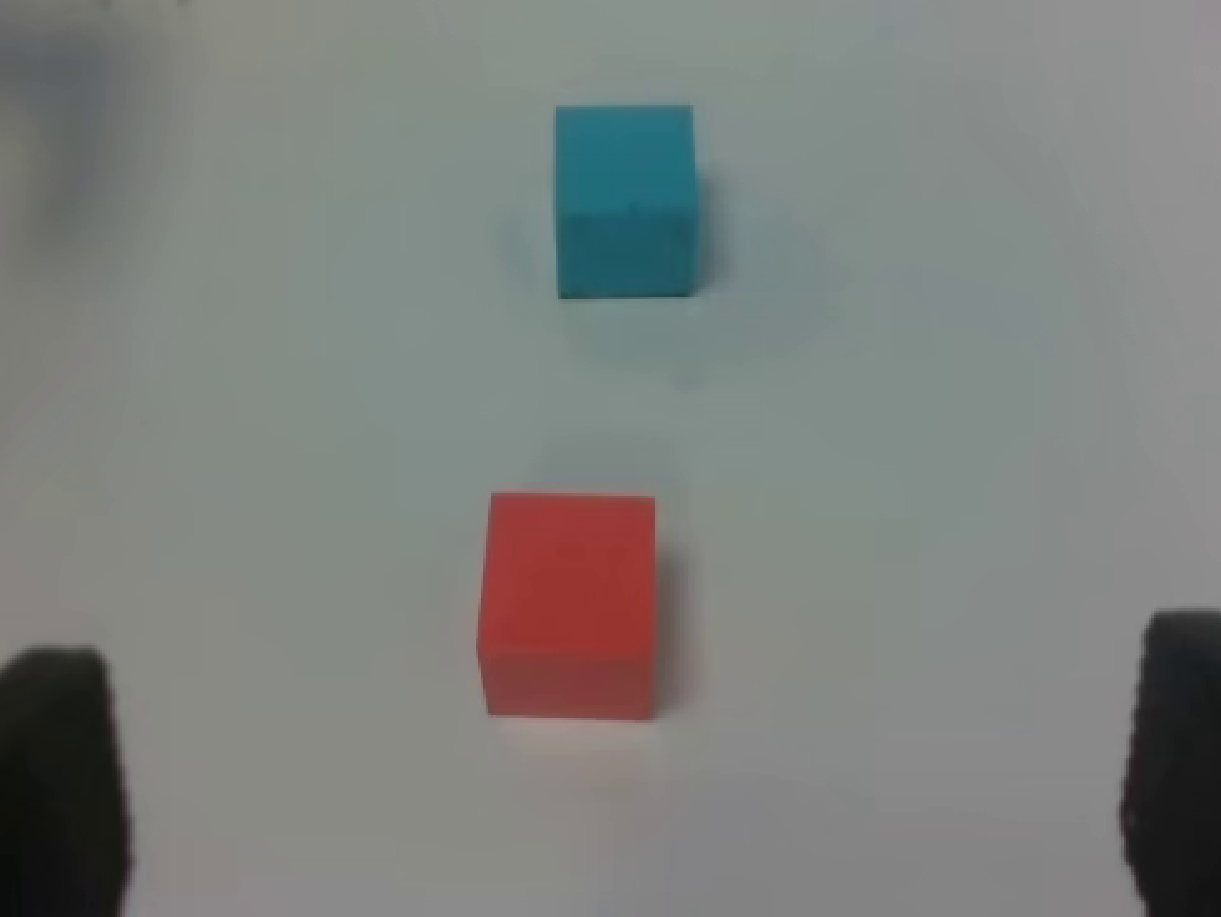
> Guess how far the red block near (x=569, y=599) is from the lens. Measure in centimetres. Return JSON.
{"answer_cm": 32.5}
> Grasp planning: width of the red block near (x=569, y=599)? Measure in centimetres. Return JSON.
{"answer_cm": 3.8}
